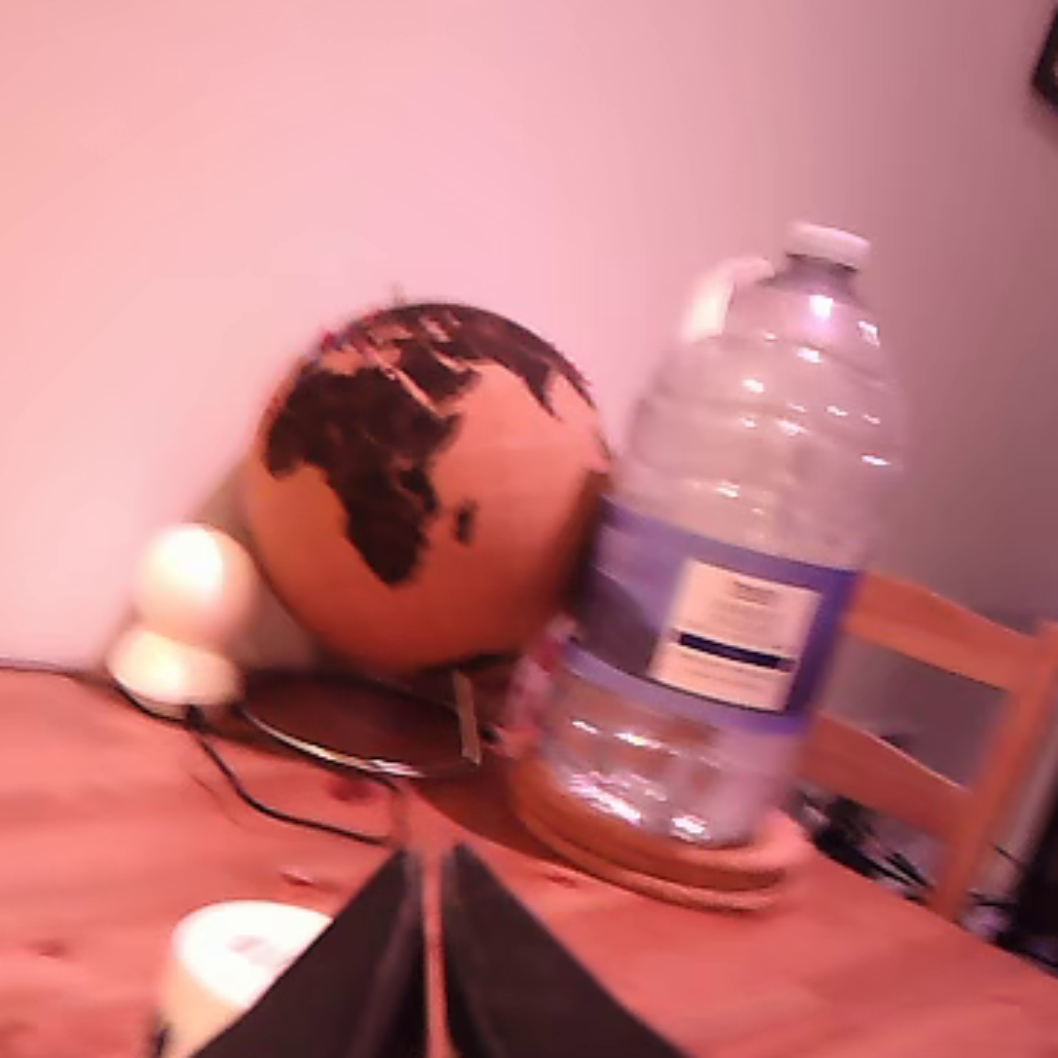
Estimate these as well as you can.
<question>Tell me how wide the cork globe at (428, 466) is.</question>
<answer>My estimate is 21.2 cm.</answer>
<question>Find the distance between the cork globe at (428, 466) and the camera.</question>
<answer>Approximately 76.3 cm.</answer>
